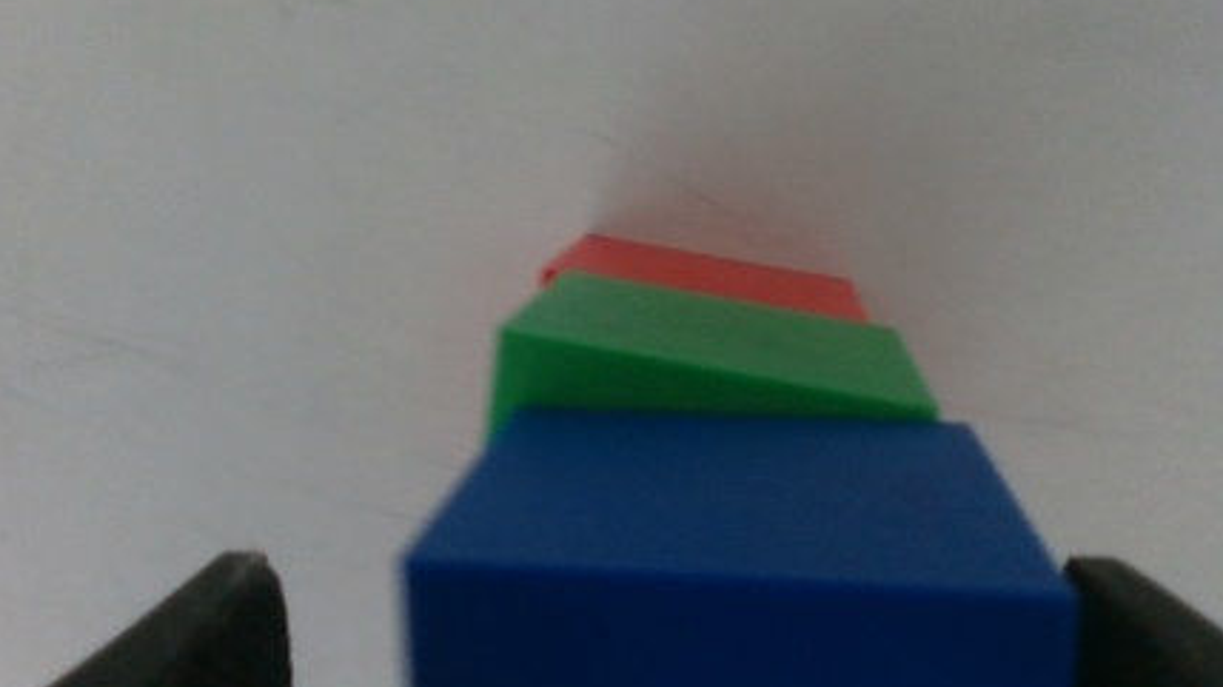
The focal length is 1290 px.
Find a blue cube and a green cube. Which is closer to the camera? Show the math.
Blue cube: at (742, 605), depth ≈ 11.0 cm
Green cube: at (617, 346), depth ≈ 16.1 cm
Depths: 11.0 < 16.1
Answer: blue cube
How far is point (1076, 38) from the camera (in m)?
0.222
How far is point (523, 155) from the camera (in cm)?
23.5
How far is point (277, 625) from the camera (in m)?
0.117
